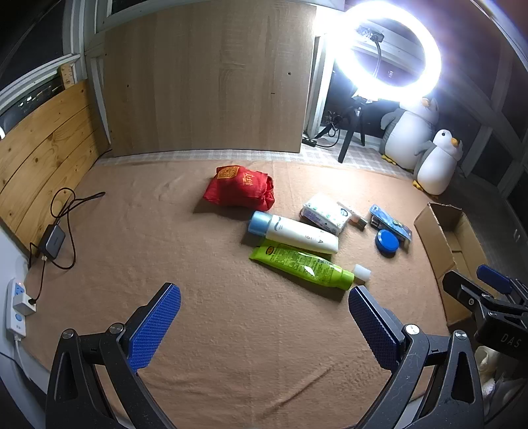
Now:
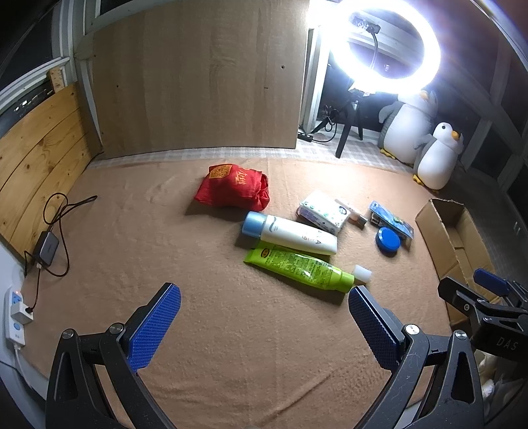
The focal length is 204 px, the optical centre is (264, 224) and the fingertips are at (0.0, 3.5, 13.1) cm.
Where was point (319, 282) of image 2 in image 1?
[321, 279]
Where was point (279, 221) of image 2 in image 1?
[283, 221]
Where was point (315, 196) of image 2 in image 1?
[318, 198]
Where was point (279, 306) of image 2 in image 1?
[282, 301]
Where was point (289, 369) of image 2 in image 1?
[291, 361]
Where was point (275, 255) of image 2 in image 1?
[279, 253]
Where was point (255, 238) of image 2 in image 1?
[260, 236]
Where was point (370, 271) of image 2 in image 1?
[369, 271]
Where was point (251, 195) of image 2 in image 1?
[257, 195]
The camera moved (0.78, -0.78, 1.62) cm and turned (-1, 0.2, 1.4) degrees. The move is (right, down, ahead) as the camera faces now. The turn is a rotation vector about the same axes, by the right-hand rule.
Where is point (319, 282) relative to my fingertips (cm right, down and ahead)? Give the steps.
Match in image 1: (321, 279)
Lens distortion: small
Corrected for the turn = (321, 279) rotated by (1, -0.2, -1.4) degrees = (321, 274)
Disparity in y = 274 - 282 = -8 px, too small to triangulate
Depth ≈ 27.4 cm
Right of the camera ≈ 7.8 cm
Down from the camera ≈ 8.2 cm
From the fingertips = (right, down, depth) - fingertips = (7.8, 8.2, 27.4) - (0.0, 3.5, 13.1) = (7.8, 4.7, 14.3) cm
Between the fingers? no
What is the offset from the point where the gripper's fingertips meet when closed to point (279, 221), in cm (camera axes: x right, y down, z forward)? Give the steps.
Match in image 1: (283, 221)
Lens distortion: small
Corrected for the turn = (283, 221) rotated by (1, -0.2, -1.4) degrees = (282, 217)
Disparity in y = 217 - 221 = -4 px, too small to triangulate
Depth ≈ 32.2 cm
Right of the camera = (x - centre x) · depth / focal length = (279 - 264) · 32.2 / 204 = 2.4 cm
Down from the camera = (y - centre y) · depth / focal length = (221 - 224) · 32.2 / 204 = -0.5 cm
From the fingertips = (right, down, depth) - fingertips = (2.4, -0.5, 32.2) - (0.0, 3.5, 13.1) = (2.4, -4.0, 19.1) cm
Between the fingers? no
